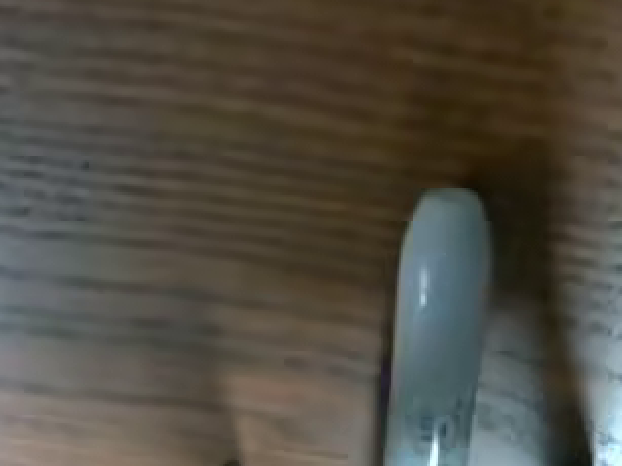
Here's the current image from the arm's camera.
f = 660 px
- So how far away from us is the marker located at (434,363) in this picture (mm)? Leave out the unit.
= 76
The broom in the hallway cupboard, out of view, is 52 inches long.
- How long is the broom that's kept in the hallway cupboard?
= The broom is 52 inches long.
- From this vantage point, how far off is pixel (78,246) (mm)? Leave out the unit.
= 93
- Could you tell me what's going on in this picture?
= A pale, whitish-grey object with a rounded end, which looks like a marker, lies on a brown surface with a streaky wood grain. It reaches up from the bottom edge, right of the middle, with soft shadows around it. The picture is quite blurry.
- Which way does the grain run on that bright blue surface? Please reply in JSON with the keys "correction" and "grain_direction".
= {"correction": "The surface is brown, not bright blue.", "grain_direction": "roughly side to side"}
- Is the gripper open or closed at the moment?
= I can't tell, because too little of the gripper is in view.
